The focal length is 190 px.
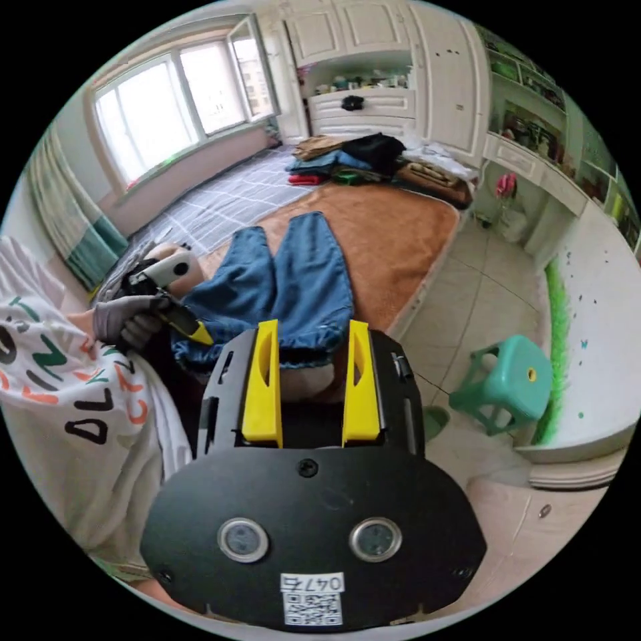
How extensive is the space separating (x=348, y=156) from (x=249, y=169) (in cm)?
114.8

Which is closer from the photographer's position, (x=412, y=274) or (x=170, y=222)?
(x=412, y=274)

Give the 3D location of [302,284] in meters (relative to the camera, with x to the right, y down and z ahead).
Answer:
(-0.051, -0.099, 0.462)

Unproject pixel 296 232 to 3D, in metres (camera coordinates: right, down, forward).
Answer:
(-0.091, -0.313, 0.600)

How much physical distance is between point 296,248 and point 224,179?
1.578 meters

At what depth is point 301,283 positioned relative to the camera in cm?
46.4

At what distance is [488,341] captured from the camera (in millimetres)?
836

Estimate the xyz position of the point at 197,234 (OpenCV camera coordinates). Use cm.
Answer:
(-63.3, -44.8, 76.0)

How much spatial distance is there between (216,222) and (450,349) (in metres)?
1.394

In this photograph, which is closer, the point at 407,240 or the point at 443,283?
the point at 407,240

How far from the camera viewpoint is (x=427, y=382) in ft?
2.624

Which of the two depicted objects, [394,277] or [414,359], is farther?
[414,359]

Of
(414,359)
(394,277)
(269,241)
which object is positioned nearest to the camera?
(394,277)

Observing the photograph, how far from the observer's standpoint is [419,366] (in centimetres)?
84.5

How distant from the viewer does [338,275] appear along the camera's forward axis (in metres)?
0.453

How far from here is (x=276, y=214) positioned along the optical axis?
2.357 ft

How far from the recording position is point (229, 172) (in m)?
1.423

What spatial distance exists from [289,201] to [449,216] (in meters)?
0.721

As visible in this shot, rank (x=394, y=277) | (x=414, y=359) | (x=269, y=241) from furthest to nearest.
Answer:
1. (x=414, y=359)
2. (x=269, y=241)
3. (x=394, y=277)

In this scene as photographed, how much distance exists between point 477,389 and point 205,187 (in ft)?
8.048

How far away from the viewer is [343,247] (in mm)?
534

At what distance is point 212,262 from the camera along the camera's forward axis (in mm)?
589

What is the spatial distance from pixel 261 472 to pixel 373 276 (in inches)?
18.38
